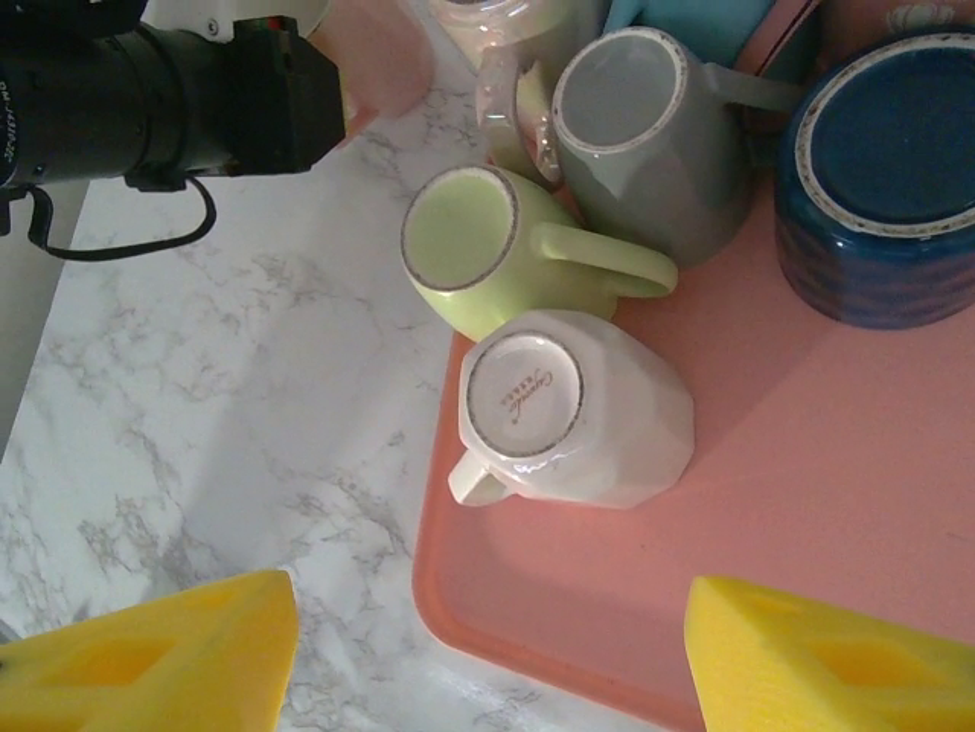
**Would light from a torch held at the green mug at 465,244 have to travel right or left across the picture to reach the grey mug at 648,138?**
right

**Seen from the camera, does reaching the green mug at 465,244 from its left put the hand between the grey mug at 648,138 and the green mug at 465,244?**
no

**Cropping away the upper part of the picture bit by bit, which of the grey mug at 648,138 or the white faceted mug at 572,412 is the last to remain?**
the white faceted mug

